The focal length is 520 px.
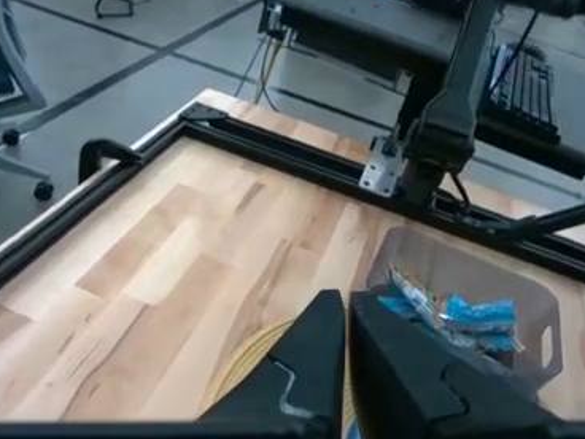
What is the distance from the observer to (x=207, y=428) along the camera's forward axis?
0.115 ft

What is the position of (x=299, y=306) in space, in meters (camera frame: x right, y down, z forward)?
(0.008, 0.095, 0.567)

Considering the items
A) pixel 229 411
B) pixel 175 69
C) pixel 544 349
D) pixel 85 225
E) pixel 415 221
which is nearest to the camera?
pixel 229 411

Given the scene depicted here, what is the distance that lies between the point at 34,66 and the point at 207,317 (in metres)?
2.591

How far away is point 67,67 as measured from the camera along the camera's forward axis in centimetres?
269.6

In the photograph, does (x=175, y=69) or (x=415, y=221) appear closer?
(x=415, y=221)

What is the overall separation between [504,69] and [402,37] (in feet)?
0.911

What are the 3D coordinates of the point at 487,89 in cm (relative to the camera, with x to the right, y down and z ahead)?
(37.7, -25.1, 99.3)

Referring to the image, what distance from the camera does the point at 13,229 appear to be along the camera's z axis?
1702mm

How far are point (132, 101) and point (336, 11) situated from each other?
1784 mm

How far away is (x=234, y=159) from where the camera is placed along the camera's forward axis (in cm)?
77.1

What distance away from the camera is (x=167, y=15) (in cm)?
359.8

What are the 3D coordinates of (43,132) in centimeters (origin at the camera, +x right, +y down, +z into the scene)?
(-105.4, -36.7, 218.5)

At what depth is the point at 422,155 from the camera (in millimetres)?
694

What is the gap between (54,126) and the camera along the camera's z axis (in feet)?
7.367

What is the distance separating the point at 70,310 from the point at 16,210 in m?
1.482

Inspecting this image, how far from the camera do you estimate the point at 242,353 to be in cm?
49.9

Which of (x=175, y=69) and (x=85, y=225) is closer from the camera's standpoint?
(x=85, y=225)

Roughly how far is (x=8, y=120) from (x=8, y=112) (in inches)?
26.88

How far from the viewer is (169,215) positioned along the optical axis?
638 mm

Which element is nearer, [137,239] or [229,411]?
[229,411]

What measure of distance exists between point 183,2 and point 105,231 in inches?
147.23

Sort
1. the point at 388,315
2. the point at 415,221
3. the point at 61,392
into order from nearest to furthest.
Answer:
the point at 388,315 < the point at 61,392 < the point at 415,221
